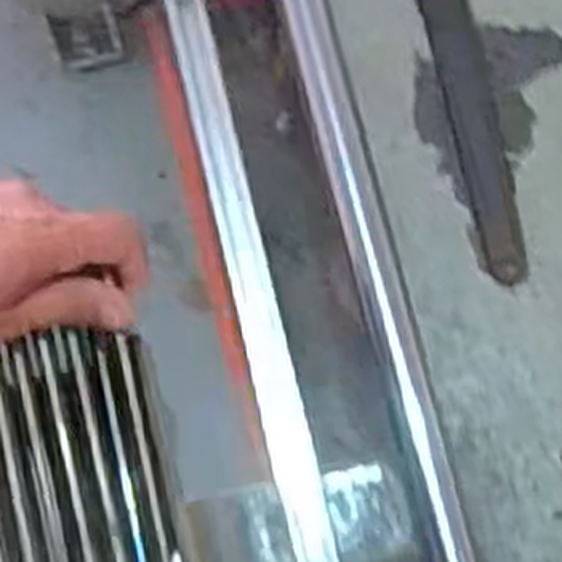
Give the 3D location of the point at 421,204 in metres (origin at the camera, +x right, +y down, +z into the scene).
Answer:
(0.084, -0.046, 0.748)

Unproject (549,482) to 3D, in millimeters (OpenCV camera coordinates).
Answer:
(151, 113, 692)

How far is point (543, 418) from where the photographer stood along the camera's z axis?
0.70 meters

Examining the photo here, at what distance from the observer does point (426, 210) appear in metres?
0.75

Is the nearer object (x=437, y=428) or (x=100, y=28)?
(x=437, y=428)

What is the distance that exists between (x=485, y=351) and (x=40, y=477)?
0.26 m

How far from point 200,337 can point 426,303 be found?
0.75 m

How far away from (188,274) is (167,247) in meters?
0.04

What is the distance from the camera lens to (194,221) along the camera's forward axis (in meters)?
1.47

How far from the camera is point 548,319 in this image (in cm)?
70.8

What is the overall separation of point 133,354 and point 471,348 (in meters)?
0.20

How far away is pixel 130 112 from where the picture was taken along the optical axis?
1497 millimetres

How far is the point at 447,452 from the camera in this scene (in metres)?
0.71

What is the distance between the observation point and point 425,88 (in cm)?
77.0

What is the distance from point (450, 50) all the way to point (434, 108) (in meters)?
0.04

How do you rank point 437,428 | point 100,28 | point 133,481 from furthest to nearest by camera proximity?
point 100,28, point 437,428, point 133,481

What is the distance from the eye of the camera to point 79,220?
588 millimetres

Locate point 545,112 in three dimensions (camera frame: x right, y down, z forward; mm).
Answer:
(158, -101, 751)

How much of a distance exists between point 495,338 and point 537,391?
0.126ft

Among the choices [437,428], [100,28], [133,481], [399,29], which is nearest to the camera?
[133,481]

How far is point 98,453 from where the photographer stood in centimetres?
59.3

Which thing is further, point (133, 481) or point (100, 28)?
point (100, 28)
